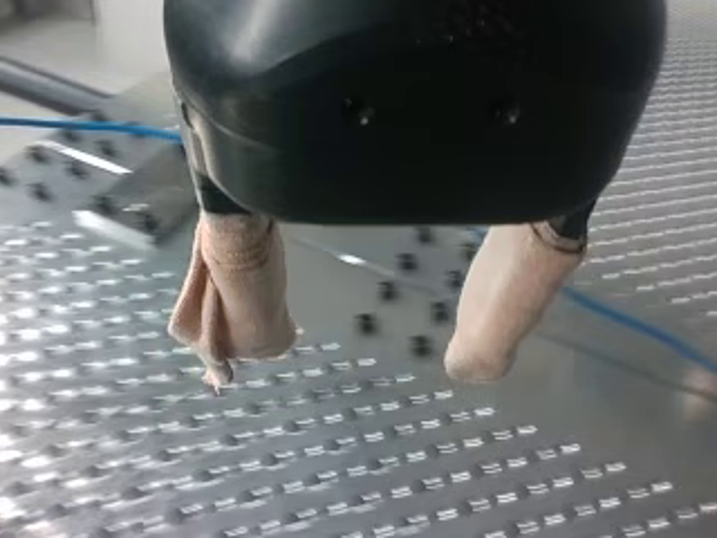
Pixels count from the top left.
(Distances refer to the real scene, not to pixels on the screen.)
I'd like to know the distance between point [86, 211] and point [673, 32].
0.658 m

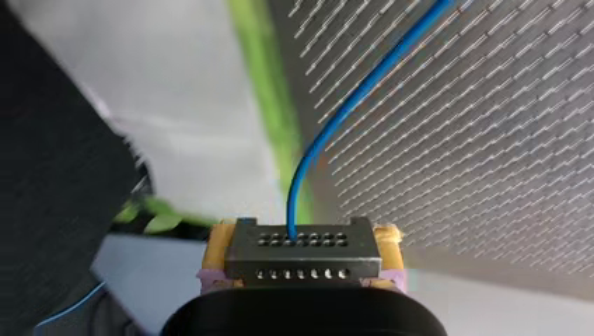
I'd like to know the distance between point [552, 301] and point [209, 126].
0.455 m

